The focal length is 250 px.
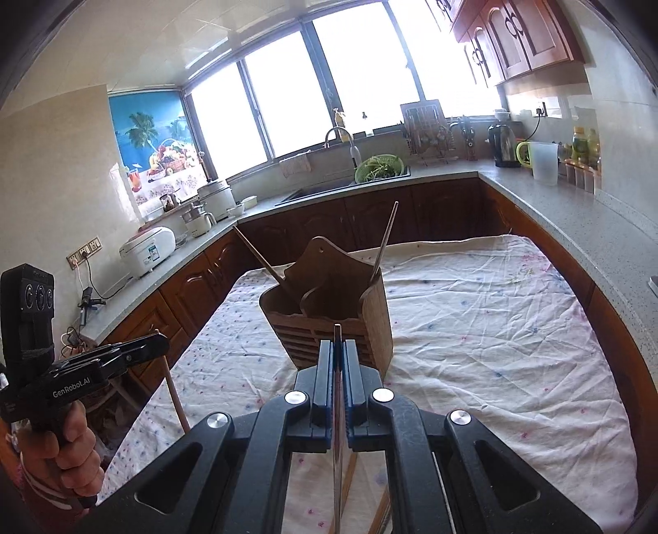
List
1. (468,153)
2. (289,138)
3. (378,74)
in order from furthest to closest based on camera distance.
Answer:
(289,138) > (378,74) > (468,153)

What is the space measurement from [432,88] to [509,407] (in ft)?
6.543

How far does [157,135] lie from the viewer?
1.483m

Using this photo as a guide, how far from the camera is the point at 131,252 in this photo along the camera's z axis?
1019mm

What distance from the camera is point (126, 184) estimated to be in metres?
1.201

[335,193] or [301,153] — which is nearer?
[335,193]

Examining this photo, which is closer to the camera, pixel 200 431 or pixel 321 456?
pixel 200 431

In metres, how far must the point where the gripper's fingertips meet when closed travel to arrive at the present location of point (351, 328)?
0.144

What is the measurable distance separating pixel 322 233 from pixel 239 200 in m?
1.123

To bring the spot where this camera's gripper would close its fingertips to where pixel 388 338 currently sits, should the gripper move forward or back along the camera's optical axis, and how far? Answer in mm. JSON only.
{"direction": "forward", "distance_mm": 198}

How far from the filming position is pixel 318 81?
1.512m

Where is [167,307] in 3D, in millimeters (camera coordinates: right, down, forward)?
(-789, 121, 1003)

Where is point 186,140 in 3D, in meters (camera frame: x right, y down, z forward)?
(-1.391, -1.336, 1.811)

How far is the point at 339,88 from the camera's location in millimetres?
1525

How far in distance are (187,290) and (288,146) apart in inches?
57.46

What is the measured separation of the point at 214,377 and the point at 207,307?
3.147 ft

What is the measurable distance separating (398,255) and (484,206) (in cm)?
80.3

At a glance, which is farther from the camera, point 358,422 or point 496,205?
point 496,205

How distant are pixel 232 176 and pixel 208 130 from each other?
58.2cm

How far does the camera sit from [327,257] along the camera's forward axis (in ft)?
1.031

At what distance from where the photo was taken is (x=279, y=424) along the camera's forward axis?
6.2 cm

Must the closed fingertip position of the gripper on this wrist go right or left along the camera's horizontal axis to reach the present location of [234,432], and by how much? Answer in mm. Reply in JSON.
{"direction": "left", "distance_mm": 30}

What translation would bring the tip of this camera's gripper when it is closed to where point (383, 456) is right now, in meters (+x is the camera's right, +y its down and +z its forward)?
(0.053, 0.155, 0.096)

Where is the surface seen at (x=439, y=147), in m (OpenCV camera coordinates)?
(0.643, -0.827, 1.308)

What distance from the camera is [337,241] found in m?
1.427

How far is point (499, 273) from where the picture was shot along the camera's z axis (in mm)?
421

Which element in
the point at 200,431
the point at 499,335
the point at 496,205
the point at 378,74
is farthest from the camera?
the point at 378,74
